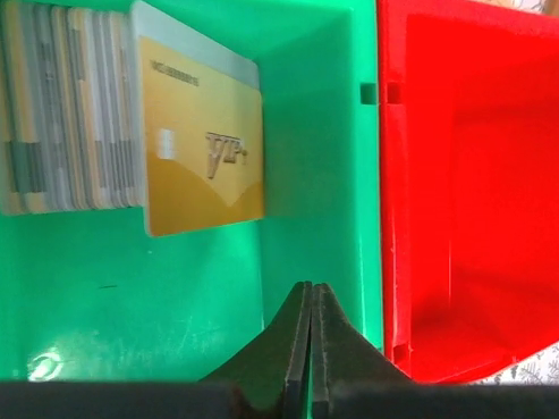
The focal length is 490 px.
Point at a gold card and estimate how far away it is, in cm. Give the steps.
Location: (203, 157)
Edge pixels: (198, 61), (206, 227)
Size in pixels = √((206 - 198)² + (227 - 61)²) = 166 px
True size ≈ 5.3 cm
Distance = focal length × true size / size in pixels = 490 × 5.3 / 166 = 15.6 cm
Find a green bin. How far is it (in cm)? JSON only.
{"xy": [120, 294], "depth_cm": 19.6}
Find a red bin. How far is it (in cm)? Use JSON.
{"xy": [484, 179], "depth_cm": 26.7}
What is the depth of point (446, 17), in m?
0.17
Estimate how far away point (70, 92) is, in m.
0.13
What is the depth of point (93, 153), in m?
0.13
